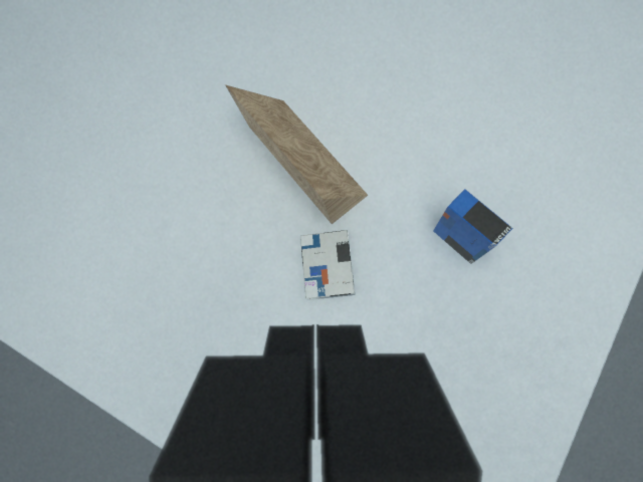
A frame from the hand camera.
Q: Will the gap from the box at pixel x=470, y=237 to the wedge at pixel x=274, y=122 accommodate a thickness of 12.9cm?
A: no
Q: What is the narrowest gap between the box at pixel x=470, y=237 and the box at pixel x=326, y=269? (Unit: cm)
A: 9.0cm
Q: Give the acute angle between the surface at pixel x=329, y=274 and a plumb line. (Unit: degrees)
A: 90°
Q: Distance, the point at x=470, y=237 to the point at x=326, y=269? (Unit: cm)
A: 14.6cm
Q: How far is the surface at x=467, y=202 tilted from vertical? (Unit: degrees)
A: 90°
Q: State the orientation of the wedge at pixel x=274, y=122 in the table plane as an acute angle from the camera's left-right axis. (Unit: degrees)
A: 51°
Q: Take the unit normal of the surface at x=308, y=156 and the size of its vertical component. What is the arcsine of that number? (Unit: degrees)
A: 31°
